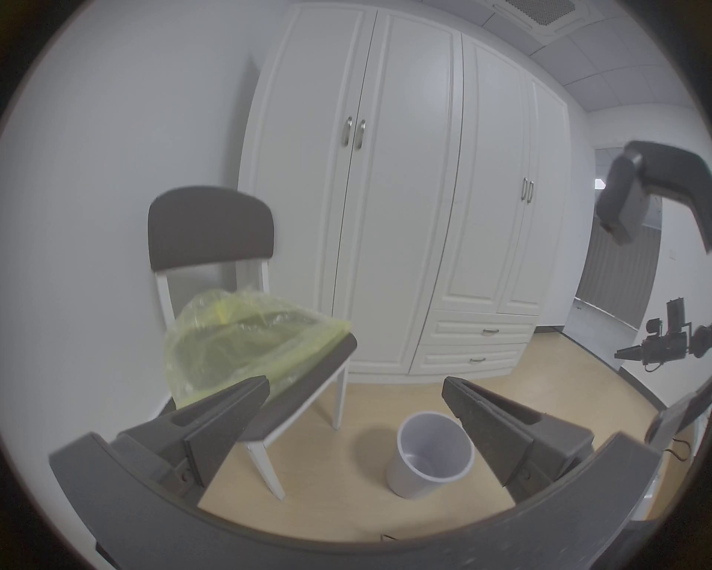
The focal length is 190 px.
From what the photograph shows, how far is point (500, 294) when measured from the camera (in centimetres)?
78.3

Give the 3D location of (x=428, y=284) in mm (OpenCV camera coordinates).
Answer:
(291, -6, 741)

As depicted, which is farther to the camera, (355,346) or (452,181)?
(452,181)

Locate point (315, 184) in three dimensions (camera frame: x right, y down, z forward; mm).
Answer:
(-134, -341, 597)

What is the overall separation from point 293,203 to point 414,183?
0.427m

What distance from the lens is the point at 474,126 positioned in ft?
1.768

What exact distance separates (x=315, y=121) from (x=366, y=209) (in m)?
0.359

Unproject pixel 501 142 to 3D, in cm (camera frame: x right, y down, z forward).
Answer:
(60.7, -59.7, 55.7)

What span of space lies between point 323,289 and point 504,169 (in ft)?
2.965

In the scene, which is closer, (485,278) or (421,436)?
(421,436)

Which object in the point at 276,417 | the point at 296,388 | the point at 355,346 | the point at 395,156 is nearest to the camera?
the point at 276,417

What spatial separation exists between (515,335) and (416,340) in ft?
2.095

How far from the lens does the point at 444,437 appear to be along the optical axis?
480mm

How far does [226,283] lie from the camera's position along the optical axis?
28.22 inches

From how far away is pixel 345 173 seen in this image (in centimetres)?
59.1

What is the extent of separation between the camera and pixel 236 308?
1.359 feet

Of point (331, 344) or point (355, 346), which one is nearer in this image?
point (331, 344)

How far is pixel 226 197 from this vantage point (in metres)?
0.439

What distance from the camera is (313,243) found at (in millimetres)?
661

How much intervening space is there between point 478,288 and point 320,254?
0.686m

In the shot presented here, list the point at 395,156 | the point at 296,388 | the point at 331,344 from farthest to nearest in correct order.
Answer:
the point at 395,156, the point at 331,344, the point at 296,388

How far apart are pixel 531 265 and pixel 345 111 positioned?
106.8cm

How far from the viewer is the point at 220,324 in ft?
1.286
